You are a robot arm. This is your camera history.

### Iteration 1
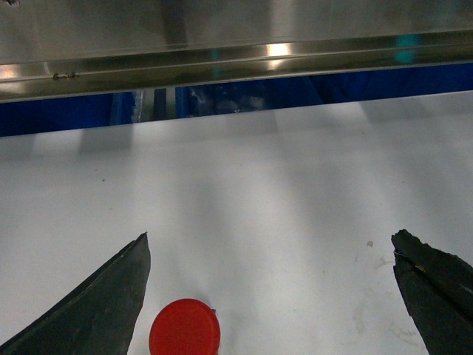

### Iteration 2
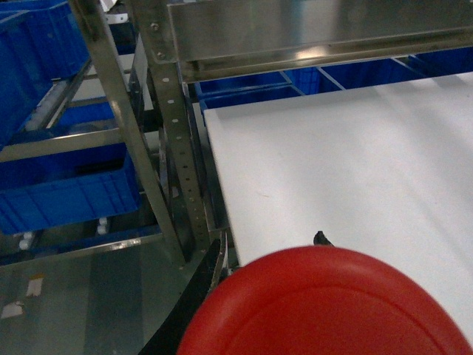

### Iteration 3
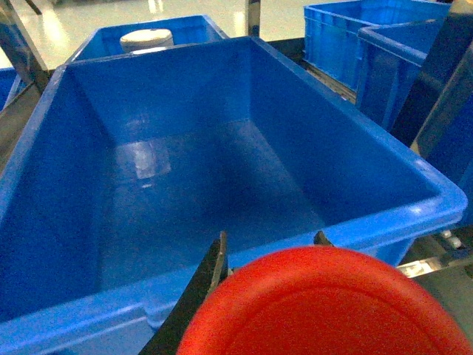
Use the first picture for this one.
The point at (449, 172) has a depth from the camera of 0.304 metres.
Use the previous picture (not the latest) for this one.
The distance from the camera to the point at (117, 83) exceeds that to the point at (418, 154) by 0.072 metres.

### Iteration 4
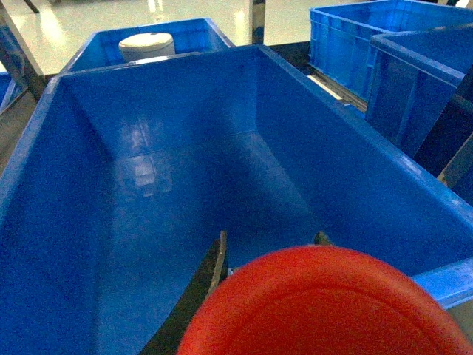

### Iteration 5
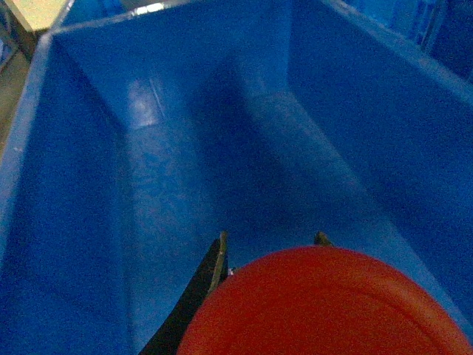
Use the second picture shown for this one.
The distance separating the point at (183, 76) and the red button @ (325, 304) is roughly 0.428 metres.
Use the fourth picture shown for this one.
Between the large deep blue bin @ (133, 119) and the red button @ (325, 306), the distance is 0.529 metres.
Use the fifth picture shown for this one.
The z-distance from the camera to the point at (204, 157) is 0.438 metres.
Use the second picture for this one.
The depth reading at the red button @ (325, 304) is 0.061 metres.
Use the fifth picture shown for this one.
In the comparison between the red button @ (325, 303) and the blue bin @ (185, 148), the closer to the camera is the red button.
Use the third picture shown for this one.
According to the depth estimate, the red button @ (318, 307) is 0.066 metres from the camera.
